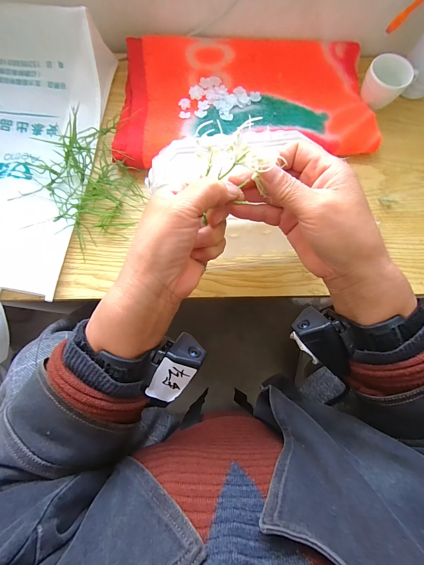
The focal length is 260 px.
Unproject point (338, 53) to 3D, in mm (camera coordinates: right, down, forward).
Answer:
(198, -357, 409)

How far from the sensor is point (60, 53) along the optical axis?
1.208ft

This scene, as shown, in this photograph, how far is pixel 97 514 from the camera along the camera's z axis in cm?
18.6

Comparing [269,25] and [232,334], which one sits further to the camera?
[232,334]

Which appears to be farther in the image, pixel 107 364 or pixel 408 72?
pixel 408 72

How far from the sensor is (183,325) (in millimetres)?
723

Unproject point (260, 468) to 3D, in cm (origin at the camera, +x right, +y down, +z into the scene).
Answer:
(4.2, 16.2, 22.8)

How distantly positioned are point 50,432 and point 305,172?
0.28 m

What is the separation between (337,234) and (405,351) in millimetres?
112

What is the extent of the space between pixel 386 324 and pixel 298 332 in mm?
69

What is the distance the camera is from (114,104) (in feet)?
1.34

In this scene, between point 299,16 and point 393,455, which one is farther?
point 299,16

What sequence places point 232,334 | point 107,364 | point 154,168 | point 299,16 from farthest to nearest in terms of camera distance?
1. point 232,334
2. point 299,16
3. point 154,168
4. point 107,364

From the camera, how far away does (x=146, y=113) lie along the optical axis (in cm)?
37.6

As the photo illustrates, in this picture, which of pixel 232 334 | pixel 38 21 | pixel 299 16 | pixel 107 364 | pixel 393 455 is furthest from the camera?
pixel 232 334

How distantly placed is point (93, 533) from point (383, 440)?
0.806 ft

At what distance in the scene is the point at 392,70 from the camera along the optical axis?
366 mm

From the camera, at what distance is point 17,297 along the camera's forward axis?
345mm

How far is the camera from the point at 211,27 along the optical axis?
1.308ft

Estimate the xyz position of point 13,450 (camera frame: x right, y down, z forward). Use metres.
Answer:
(-0.147, 0.125, 0.194)

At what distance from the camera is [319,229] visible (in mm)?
190

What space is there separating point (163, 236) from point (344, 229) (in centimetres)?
12.7

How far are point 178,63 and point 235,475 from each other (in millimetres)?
528
